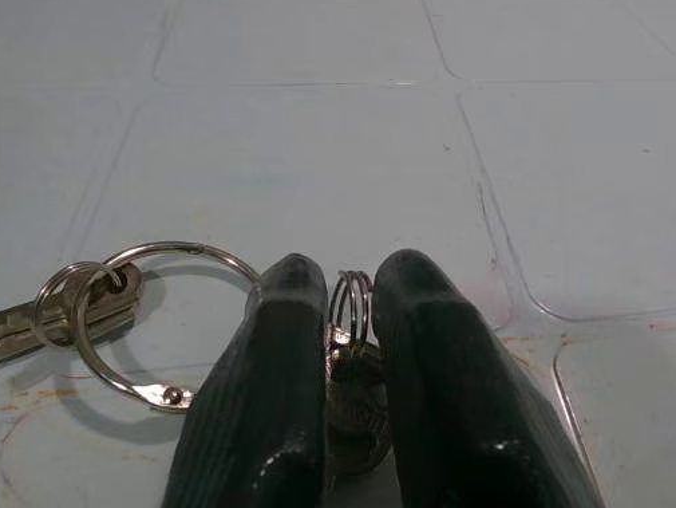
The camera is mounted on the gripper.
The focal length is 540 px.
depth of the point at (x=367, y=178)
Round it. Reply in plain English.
The distance between the lens and the point at (x=367, y=178) is 6 in.
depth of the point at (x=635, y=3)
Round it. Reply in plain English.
The distance between the lens and the point at (x=635, y=3) is 10 in.
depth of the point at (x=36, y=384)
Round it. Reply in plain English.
The distance between the lens and the point at (x=36, y=384) is 4 in.
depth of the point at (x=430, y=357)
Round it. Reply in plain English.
The distance between the lens and the point at (x=430, y=357) is 3 in.
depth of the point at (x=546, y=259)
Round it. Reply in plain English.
The distance between the lens and the point at (x=546, y=259) is 5 in.
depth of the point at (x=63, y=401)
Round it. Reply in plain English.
The distance between the lens and the point at (x=63, y=401) is 4 in.
